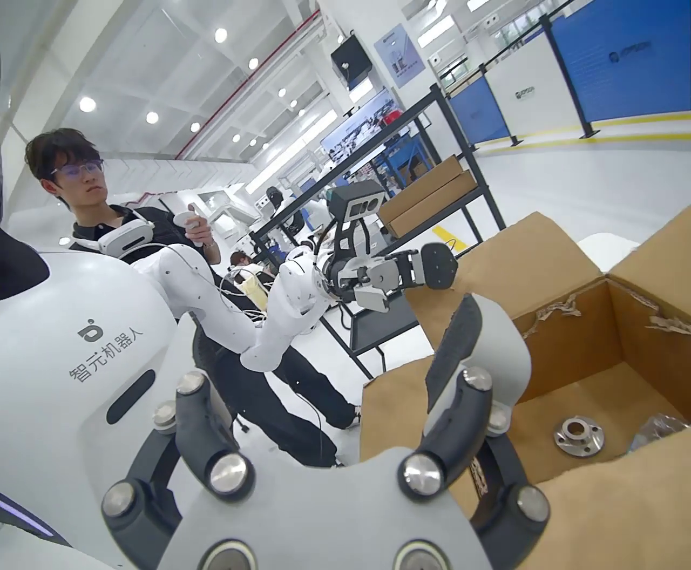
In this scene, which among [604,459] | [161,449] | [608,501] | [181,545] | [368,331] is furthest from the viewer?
[368,331]

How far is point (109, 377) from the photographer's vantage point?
9.65 inches

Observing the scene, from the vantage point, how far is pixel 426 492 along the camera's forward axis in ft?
0.17

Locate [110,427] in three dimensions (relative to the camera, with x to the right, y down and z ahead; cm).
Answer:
(-22.2, 13.9, 24.5)

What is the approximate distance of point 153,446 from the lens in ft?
0.23

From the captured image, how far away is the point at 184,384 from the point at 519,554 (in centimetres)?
9.4

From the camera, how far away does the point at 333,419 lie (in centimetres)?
119.6

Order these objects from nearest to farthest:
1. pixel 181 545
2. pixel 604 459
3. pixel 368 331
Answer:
pixel 181 545 → pixel 604 459 → pixel 368 331

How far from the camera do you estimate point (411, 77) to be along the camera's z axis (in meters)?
2.98

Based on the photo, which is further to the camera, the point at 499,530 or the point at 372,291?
the point at 372,291

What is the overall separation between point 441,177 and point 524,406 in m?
0.72

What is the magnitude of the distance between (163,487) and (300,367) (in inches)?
41.62

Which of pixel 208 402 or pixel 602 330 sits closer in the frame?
pixel 208 402

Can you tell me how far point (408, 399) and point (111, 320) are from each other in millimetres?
354

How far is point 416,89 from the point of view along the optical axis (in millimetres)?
3036

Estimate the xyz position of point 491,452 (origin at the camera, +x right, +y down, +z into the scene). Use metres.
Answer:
(0.045, 0.049, 0.074)

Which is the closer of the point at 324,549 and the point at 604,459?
the point at 324,549

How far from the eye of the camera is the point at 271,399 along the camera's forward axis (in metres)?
0.98

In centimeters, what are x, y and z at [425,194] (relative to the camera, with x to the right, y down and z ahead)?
(30.1, -30.8, 88.3)

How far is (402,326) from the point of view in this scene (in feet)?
3.46

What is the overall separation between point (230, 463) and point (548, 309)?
401mm

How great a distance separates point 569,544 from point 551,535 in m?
0.01

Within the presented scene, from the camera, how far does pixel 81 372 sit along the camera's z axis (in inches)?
8.96
